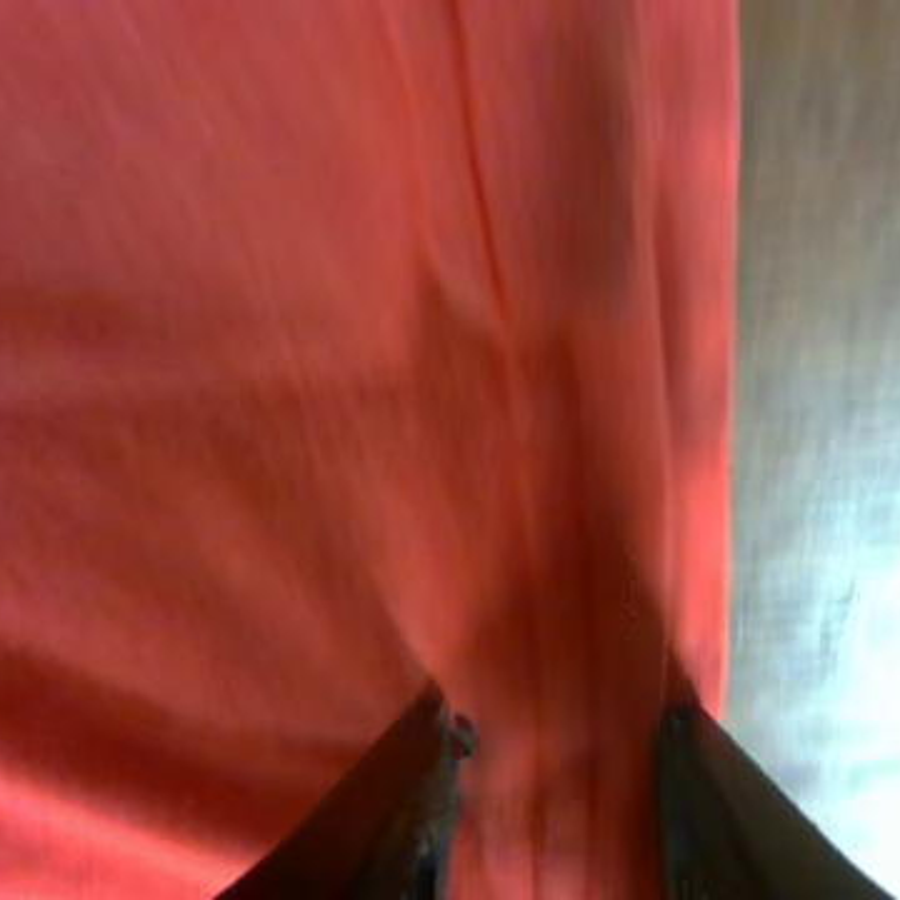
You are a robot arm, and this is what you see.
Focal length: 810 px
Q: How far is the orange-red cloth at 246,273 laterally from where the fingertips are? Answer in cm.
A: 2.8 centimeters left
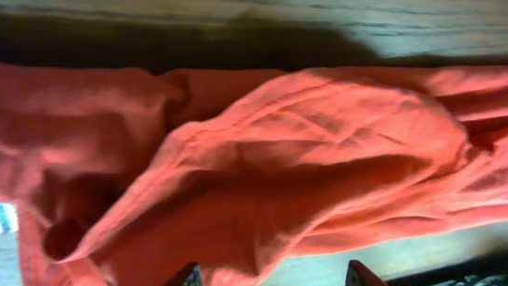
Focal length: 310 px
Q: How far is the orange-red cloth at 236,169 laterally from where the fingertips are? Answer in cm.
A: 2.0 centimeters left
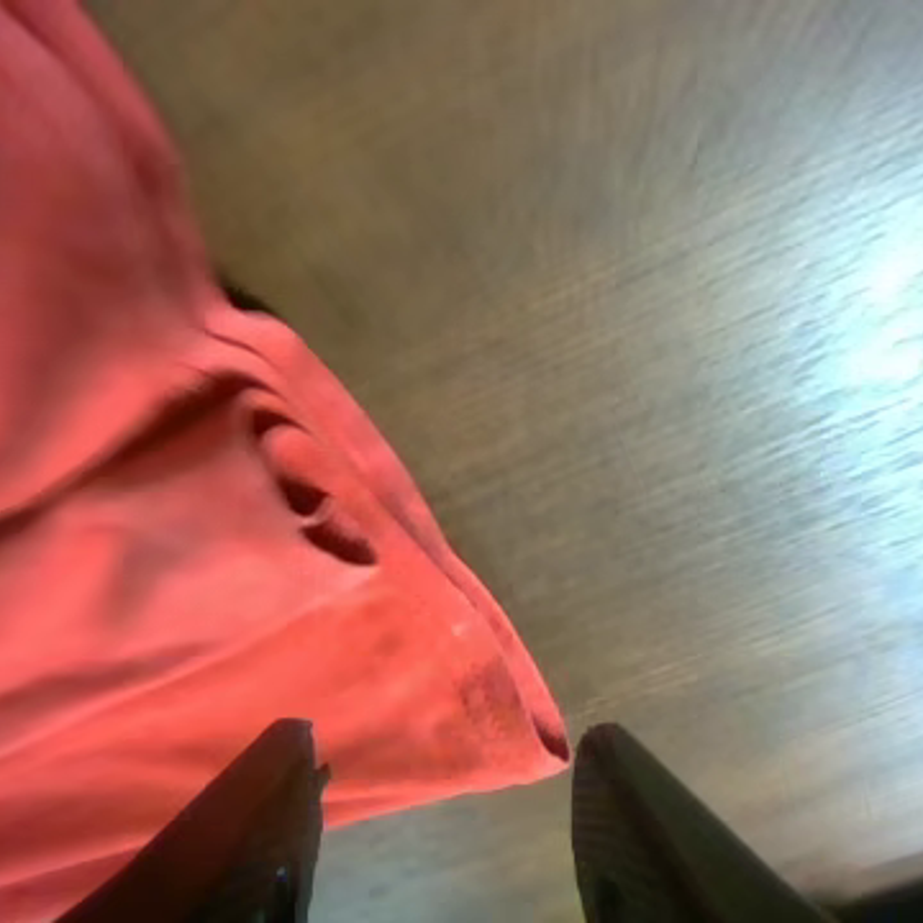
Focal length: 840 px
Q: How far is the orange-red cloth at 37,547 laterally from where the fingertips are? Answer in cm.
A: 9.2 centimeters left
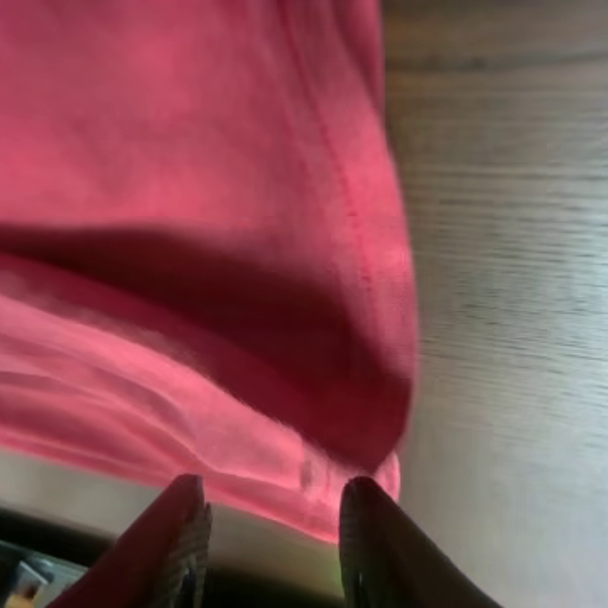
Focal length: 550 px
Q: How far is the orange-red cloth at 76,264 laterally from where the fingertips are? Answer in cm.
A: 5.1 centimeters left
